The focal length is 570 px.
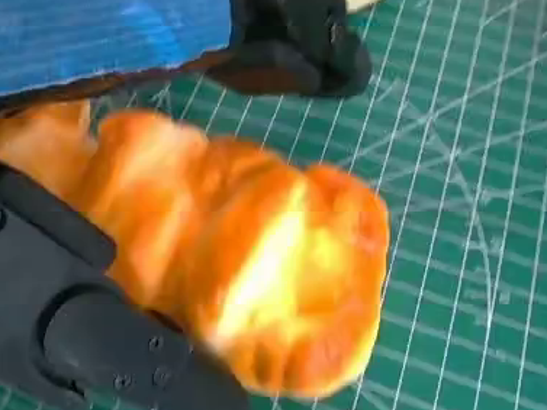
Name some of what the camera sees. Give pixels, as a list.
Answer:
- bread roll (232, 252)

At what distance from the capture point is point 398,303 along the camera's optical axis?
6.43 inches

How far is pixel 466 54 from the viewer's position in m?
0.200

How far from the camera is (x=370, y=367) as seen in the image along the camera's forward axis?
6.13 inches

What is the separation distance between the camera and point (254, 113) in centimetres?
18.7

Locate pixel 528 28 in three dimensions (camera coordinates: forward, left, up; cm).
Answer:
(20.5, -8.9, 6.3)

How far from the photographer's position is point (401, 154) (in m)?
0.183

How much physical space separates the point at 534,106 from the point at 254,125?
0.091 metres

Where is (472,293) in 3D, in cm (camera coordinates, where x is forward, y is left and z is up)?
(16.5, -5.5, -2.4)

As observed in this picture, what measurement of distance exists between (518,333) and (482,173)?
4.9 cm

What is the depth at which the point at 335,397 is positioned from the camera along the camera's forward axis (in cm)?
15.2

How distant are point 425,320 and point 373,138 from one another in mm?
59

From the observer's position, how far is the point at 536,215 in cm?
17.6

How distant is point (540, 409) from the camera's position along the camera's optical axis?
154 millimetres

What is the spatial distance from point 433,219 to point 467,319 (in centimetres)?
3.0
